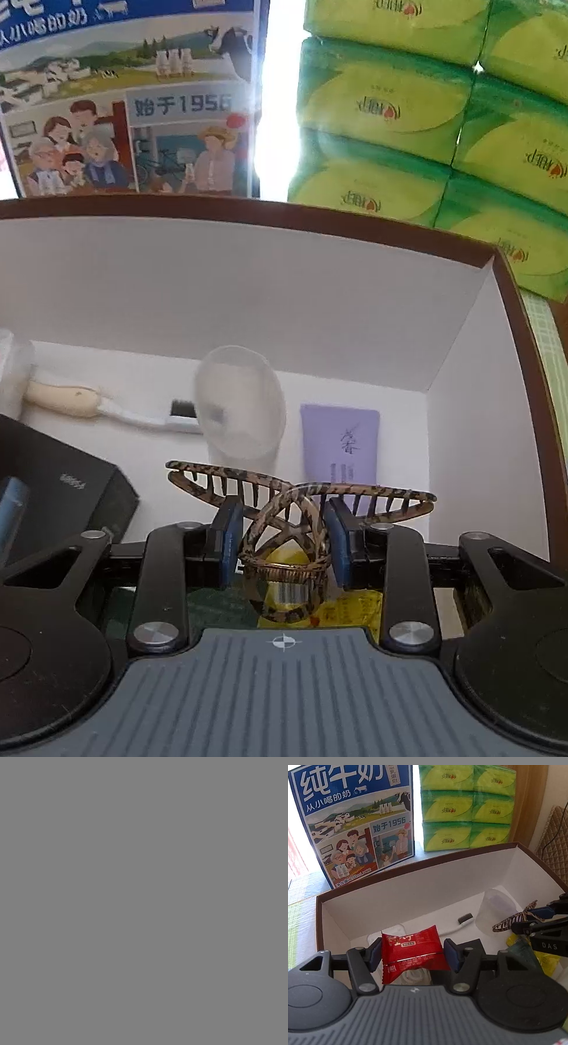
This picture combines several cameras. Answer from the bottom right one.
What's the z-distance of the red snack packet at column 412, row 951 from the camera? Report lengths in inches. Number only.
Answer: 5.0
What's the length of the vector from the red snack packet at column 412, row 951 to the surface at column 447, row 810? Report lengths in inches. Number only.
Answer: 13.2
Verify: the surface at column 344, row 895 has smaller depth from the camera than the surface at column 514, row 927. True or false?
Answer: true
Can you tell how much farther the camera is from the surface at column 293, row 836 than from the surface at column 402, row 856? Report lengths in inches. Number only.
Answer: 16.6
